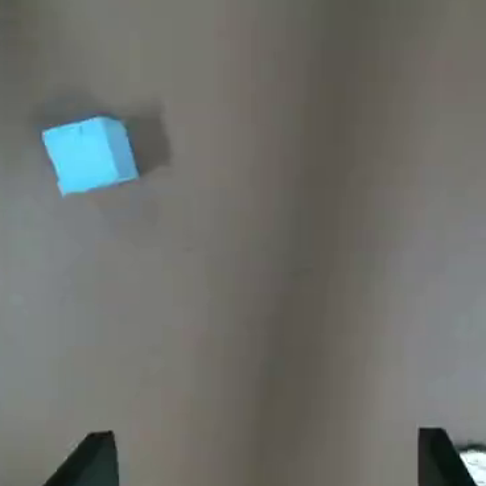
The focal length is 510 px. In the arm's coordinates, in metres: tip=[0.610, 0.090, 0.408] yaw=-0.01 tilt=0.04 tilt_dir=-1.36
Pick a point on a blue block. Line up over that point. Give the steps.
Blue block: at (91, 155)
Where the gripper would land: (290, 247)
Gap right in the picture ≈ -0.186 m
Gap up in the picture ≈ 0.099 m
Picture right, in the arm's axes = (cos(yaw), sin(yaw)) = (cos(-0.01), sin(-0.01)) = (1.000, -0.010)
Picture up, in the arm's axes = (-sin(yaw), cos(yaw)) = (0.010, 1.000)
Move = gap right × picture right + gap up × picture up = -0.186 × (1.000, -0.010) + 0.099 × (0.010, 1.000) = (-0.185, 0.101) m
Goal = tip + move = (0.610, 0.090) + (-0.185, 0.101) = (0.425, 0.191) m
Length of the move = √((-0.185)² + 0.101²) = 0.211 m
Already lined up (within 0.02 m)? 0.211 ≥ 0.02, so no
